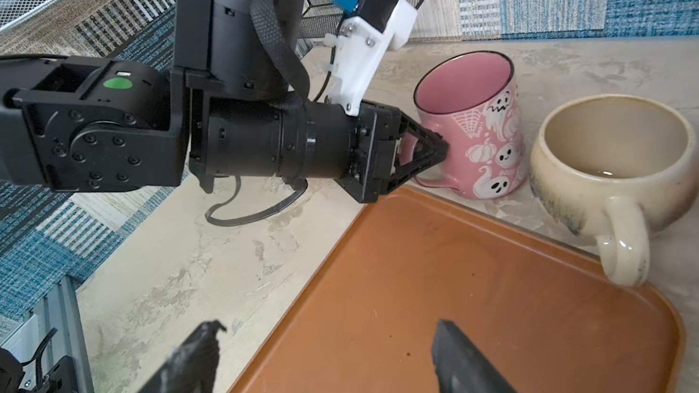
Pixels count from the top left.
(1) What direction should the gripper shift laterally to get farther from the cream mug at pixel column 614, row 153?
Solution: left
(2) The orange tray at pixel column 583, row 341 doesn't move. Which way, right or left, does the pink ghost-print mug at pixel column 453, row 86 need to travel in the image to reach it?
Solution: right
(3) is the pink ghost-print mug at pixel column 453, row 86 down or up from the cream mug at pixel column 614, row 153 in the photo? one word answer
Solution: up
